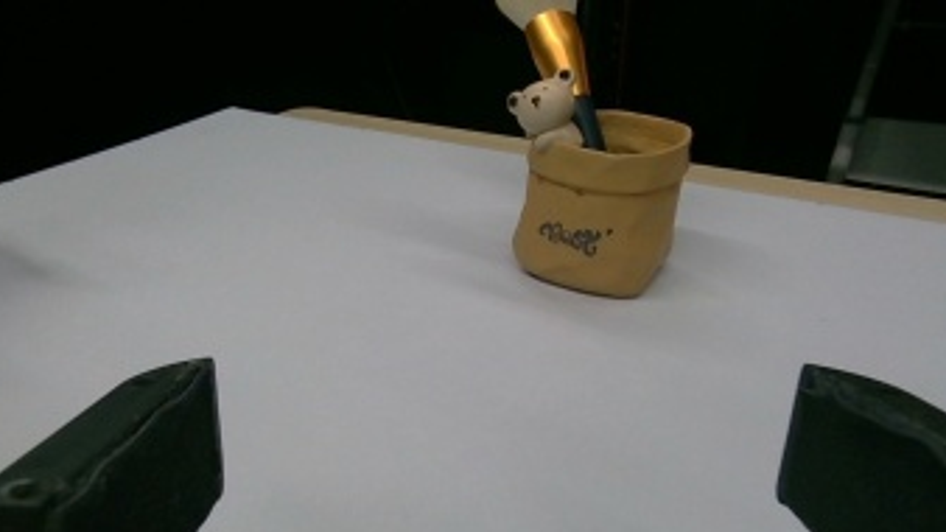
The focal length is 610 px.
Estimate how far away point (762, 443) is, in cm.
21.4
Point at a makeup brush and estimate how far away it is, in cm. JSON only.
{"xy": [552, 57], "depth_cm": 30.7}
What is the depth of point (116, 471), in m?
0.06
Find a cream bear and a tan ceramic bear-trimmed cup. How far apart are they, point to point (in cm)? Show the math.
Cream bear: pixel (541, 105), depth ≈ 28.0 cm
Tan ceramic bear-trimmed cup: pixel (594, 233), depth ≈ 29.5 cm
Gap across the image ≈ 6.3 cm
Depth gap = 29.5 - 28.0 = 1.5 cm
Distance = sqrt(gap across the image^2 + depth gap^2) = sqrt(6.3^2 + 1.5^2) = 6.5 cm
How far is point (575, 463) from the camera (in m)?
0.21
